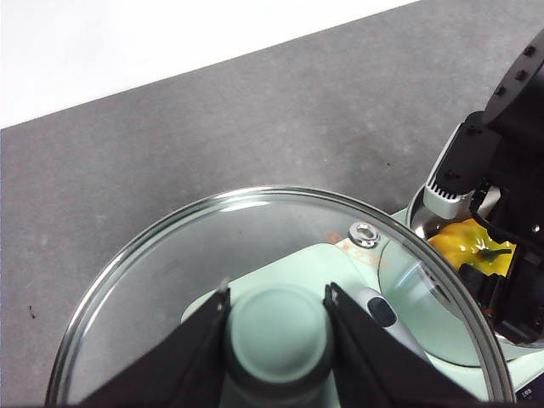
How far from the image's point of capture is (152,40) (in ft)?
1.742

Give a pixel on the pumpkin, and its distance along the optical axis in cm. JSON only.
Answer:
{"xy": [463, 245], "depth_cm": 32.2}

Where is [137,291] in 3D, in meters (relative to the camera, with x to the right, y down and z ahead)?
(-0.054, 0.034, 0.149)

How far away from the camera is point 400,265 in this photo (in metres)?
0.159

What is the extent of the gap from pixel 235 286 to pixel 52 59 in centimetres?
47.7

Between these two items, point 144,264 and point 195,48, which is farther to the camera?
point 195,48

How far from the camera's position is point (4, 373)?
1.204 ft

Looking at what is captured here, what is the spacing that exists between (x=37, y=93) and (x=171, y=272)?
481 mm

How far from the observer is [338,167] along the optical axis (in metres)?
0.518

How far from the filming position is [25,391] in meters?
0.360

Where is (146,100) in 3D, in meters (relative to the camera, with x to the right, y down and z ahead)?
(-0.193, -0.152, 0.566)

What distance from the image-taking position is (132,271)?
5.96 inches

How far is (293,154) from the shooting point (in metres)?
0.526

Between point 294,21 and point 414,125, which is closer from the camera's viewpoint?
point 414,125

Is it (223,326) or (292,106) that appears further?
(292,106)

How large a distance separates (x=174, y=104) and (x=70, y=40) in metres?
0.148

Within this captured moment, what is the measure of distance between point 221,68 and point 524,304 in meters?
0.521

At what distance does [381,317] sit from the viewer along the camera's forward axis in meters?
0.151
